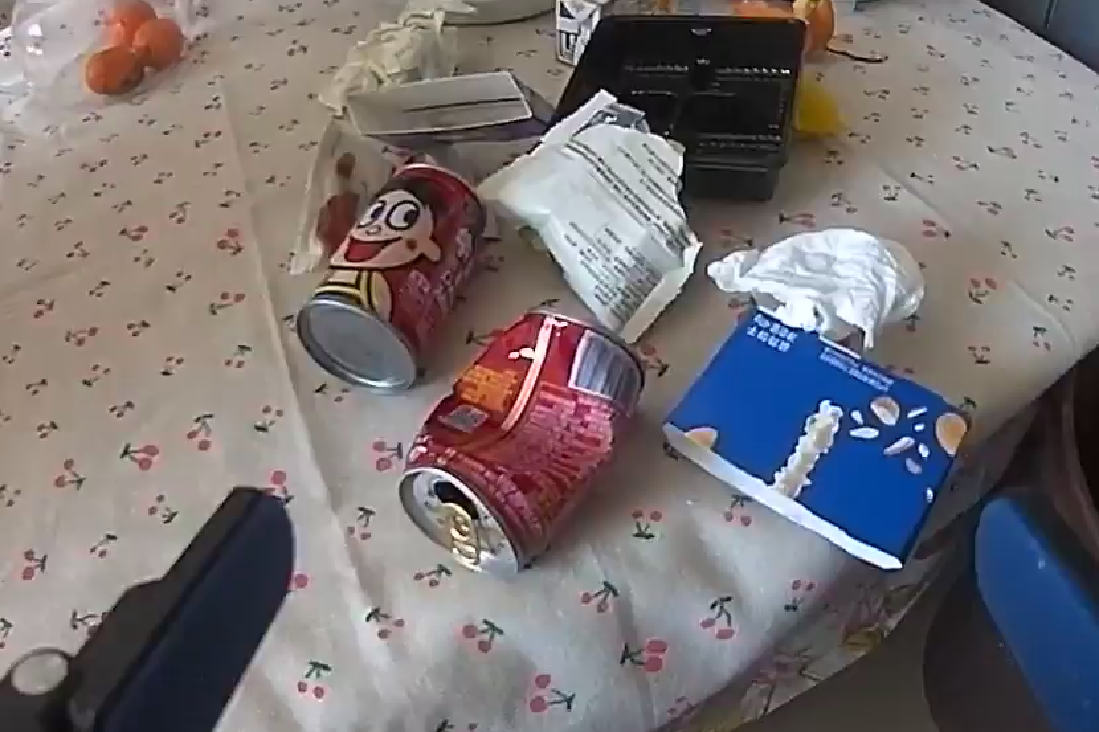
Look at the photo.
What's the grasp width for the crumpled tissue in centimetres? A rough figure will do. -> 7 cm
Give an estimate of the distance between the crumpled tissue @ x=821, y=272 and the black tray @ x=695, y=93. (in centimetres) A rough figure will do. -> 13 cm
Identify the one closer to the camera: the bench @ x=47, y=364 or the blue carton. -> the blue carton
